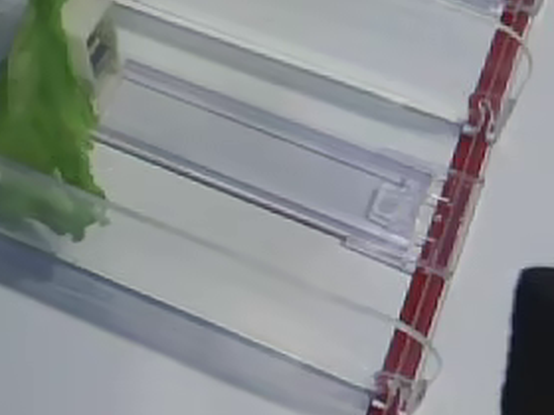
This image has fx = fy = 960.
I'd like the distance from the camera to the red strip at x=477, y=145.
0.347 m
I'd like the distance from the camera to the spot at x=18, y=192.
0.303 m
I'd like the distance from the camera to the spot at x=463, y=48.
0.367 m
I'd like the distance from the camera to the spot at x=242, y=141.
0.340 m
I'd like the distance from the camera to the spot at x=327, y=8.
0.371 m
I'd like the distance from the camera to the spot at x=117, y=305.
0.308 m
